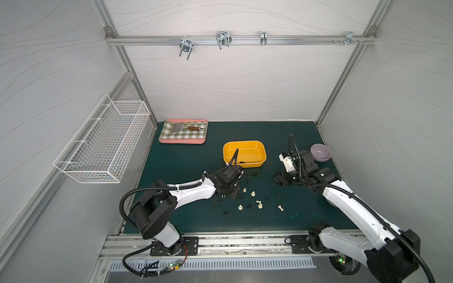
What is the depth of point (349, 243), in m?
0.532
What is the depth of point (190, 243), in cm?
75.1
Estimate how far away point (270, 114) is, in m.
1.226
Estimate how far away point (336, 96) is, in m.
1.068
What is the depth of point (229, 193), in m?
0.747
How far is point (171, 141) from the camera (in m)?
1.129
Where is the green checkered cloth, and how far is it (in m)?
(183, 132), 1.173 m
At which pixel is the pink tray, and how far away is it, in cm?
(174, 141), 112.9 cm
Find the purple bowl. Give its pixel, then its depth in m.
(319, 152), 1.049 m
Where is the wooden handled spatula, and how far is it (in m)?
(177, 126), 1.207 m
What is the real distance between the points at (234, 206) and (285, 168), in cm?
32.4
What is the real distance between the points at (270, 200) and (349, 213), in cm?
43.7
